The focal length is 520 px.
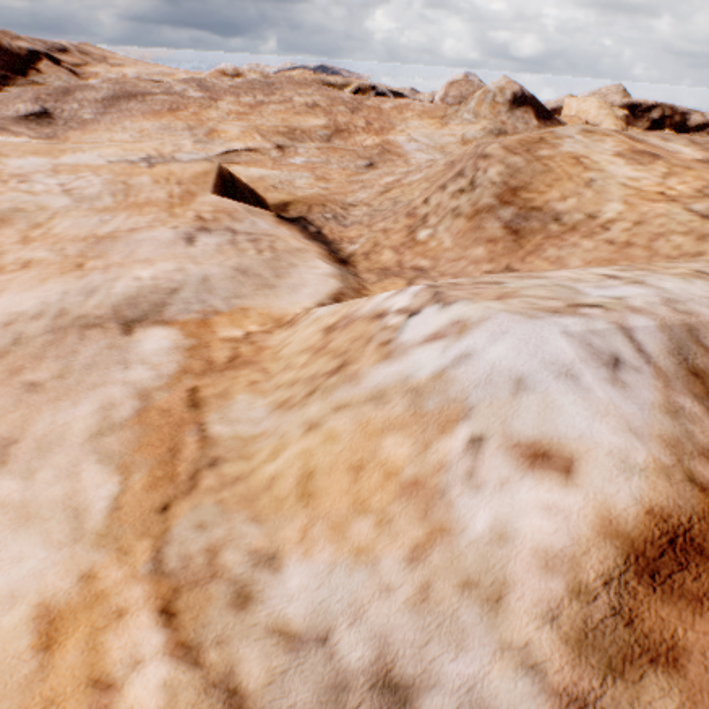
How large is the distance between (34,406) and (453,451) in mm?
2856

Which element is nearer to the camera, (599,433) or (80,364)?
(599,433)

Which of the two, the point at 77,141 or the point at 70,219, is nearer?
the point at 70,219

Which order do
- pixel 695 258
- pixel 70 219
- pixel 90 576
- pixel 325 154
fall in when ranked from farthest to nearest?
pixel 325 154 → pixel 70 219 → pixel 695 258 → pixel 90 576

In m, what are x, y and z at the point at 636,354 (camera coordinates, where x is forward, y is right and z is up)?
(2.84, 1.59, 0.01)

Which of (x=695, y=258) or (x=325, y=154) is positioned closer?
(x=695, y=258)

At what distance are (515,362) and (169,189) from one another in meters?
6.63

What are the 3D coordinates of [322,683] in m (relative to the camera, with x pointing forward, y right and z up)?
(2.42, -0.13, -1.40)

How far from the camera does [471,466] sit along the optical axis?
259cm

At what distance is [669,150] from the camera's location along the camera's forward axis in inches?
295

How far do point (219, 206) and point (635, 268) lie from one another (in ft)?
18.0

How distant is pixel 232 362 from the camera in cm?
420

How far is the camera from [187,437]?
3356 millimetres

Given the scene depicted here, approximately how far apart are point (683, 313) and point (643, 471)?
1.37m

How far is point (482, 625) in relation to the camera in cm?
227

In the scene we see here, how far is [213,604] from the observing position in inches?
104

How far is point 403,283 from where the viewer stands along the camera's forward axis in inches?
237

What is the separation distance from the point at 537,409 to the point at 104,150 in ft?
31.0

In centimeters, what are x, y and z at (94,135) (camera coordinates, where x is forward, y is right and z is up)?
(1518, -763, 651)

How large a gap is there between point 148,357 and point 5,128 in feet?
44.6

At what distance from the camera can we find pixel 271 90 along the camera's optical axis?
75.1 feet

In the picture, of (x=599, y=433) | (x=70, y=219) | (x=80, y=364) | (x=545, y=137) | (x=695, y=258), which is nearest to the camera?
(x=599, y=433)

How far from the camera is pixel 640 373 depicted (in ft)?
9.10
